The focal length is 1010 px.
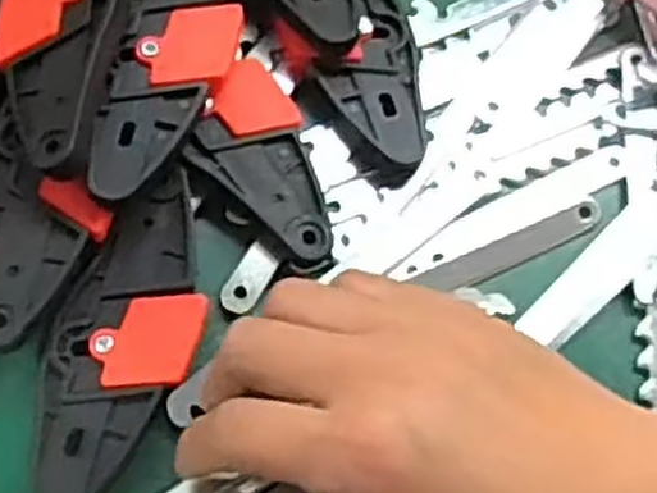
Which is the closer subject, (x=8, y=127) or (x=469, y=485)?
(x=469, y=485)

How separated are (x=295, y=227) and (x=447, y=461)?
0.381ft

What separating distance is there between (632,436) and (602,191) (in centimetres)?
13.2

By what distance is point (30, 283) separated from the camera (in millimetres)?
331

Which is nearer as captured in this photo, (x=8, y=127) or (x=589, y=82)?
(x=8, y=127)

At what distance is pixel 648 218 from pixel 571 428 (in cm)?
13.3

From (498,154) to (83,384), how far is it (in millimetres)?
176

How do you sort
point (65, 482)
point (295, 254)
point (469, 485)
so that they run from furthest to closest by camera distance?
1. point (295, 254)
2. point (65, 482)
3. point (469, 485)

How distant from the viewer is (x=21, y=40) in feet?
1.126

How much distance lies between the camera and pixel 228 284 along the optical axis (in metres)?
0.359

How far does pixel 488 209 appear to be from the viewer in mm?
385

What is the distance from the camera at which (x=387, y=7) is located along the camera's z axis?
38.9 centimetres

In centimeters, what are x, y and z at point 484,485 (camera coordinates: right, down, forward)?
(3.9, 6.1, 26.9)

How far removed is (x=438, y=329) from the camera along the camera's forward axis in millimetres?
297

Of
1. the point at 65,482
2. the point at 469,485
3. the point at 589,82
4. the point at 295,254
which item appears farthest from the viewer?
the point at 589,82

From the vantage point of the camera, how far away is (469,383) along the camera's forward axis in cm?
28.0

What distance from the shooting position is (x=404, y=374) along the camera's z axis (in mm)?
277

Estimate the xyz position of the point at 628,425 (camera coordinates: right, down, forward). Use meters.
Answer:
(0.080, 0.048, 0.286)

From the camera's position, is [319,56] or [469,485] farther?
[319,56]

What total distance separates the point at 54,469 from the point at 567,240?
202 millimetres

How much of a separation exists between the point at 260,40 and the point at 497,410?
0.609 feet

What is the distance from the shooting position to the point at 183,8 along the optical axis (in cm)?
35.8

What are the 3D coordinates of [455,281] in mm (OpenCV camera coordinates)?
(45, 12, 376)
